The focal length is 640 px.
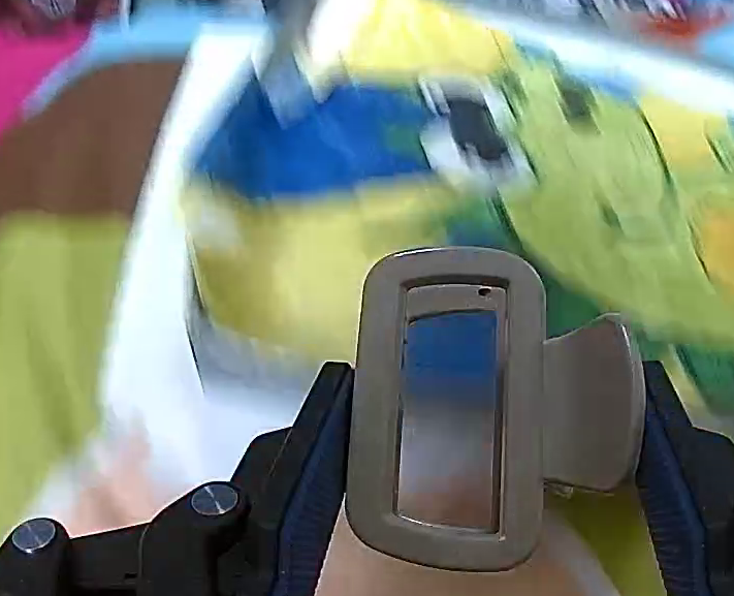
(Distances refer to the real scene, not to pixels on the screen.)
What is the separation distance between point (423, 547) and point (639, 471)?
41 millimetres

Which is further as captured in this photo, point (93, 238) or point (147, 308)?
point (93, 238)

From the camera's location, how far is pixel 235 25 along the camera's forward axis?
34.3 cm

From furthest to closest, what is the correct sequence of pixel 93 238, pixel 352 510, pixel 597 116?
pixel 597 116 → pixel 93 238 → pixel 352 510

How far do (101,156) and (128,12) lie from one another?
0.773 m

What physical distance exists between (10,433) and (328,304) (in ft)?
0.434

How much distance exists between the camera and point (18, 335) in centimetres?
22.7

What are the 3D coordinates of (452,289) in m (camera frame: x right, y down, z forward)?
(0.016, -0.002, 0.119)

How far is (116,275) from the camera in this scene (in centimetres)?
24.4

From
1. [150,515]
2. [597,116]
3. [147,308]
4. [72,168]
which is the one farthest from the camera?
[597,116]

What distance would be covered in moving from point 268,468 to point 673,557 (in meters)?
0.061

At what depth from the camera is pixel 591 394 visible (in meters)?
0.109

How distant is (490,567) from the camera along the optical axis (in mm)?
109

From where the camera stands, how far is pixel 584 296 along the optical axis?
25.6 centimetres

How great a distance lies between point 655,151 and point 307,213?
200mm

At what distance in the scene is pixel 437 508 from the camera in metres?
0.116

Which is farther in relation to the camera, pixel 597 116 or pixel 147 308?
pixel 597 116

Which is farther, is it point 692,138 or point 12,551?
point 692,138

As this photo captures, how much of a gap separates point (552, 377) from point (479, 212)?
16.9cm

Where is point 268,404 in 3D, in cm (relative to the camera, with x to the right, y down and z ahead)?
(-3.4, 3.7, 21.5)

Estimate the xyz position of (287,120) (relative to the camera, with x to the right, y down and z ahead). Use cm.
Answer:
(-3.8, -7.9, 27.9)

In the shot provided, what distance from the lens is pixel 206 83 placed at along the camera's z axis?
30.2 cm

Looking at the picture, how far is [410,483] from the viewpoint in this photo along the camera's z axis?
0.390 ft
